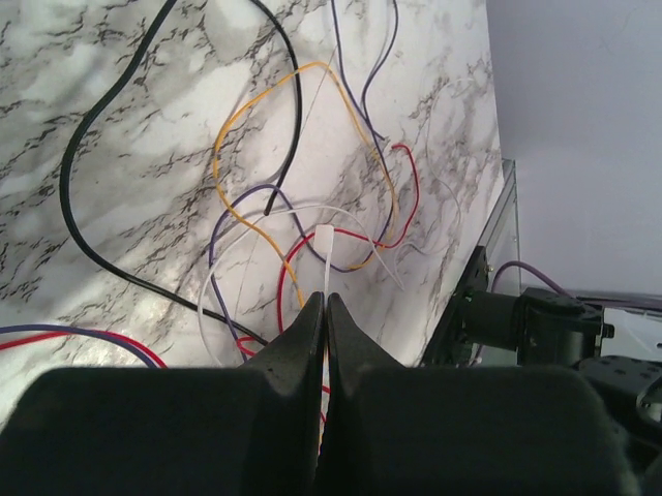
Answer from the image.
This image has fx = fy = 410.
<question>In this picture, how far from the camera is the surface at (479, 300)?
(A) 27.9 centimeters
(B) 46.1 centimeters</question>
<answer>B</answer>
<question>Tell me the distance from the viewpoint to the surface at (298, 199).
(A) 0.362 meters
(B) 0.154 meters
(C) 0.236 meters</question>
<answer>C</answer>
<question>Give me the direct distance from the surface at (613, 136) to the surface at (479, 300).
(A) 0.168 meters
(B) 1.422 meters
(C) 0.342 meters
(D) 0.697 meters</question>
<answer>C</answer>
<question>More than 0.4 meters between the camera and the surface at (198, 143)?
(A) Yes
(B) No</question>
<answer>B</answer>
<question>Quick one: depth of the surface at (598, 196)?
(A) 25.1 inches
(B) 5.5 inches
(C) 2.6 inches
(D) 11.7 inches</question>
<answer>A</answer>
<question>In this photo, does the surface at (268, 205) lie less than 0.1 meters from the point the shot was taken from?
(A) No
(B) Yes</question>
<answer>A</answer>
